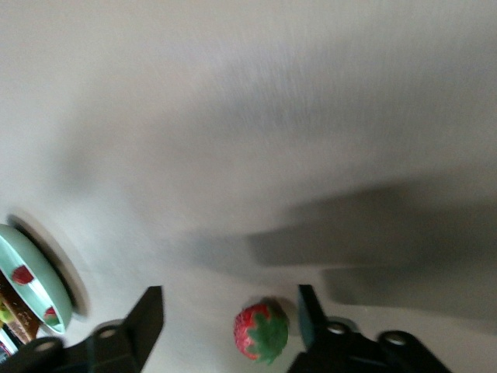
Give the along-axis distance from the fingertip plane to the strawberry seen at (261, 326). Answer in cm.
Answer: ~1.1 cm.
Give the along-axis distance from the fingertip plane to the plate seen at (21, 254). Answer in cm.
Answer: ~21.8 cm.
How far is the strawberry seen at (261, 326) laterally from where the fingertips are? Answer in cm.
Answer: 1.7 cm to the right.
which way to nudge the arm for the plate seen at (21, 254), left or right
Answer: Left.
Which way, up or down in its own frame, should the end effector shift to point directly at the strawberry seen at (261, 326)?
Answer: Down.
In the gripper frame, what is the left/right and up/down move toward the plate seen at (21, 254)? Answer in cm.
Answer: 28.3 cm to the left, 5.2 cm down.
